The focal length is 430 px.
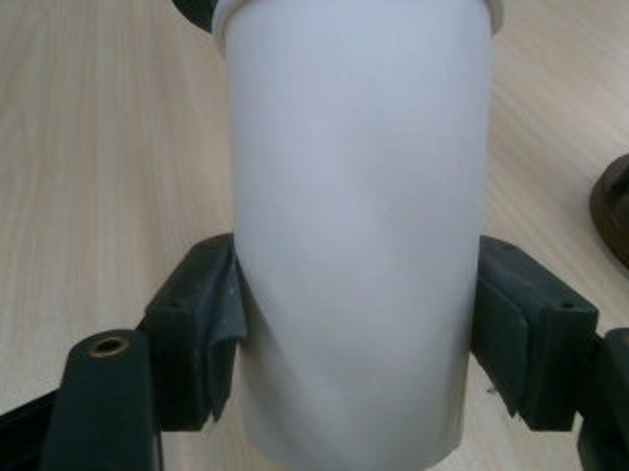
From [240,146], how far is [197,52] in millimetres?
268

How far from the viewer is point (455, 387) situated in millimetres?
79

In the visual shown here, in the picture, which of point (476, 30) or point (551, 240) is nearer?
point (476, 30)

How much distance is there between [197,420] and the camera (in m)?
0.064

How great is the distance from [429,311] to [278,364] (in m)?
0.028

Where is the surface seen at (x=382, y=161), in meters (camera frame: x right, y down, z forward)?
(0.010, -0.011, 0.062)

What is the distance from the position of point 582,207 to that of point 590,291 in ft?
0.177

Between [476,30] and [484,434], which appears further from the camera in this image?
[484,434]

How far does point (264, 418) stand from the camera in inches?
3.17

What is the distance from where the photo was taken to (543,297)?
6.7cm

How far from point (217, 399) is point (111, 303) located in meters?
0.122

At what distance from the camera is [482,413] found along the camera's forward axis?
149 mm

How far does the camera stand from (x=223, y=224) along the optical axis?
20.0cm

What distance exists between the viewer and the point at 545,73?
0.302 metres

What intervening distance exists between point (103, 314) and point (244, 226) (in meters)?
0.123

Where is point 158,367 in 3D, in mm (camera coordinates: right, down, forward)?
(-23, 20, 64)

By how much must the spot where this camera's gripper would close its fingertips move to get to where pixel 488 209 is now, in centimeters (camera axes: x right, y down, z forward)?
(7.9, -2.0, 10.2)

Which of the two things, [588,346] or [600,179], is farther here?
[600,179]

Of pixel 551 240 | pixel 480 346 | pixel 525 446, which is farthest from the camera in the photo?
pixel 551 240

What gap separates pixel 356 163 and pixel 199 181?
0.170m

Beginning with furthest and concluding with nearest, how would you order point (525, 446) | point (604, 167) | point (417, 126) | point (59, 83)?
point (59, 83) > point (604, 167) > point (525, 446) > point (417, 126)

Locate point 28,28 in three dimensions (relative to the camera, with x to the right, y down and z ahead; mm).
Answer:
(-212, -154, 313)

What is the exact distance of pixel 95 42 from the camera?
305 mm

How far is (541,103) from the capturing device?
10.92 inches

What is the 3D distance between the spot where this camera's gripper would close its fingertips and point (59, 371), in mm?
116

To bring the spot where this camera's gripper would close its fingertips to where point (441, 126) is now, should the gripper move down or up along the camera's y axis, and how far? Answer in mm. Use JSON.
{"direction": "up", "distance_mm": 23}

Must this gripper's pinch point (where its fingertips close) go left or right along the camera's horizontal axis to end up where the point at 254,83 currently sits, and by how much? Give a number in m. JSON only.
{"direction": "left", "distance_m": 0.017}
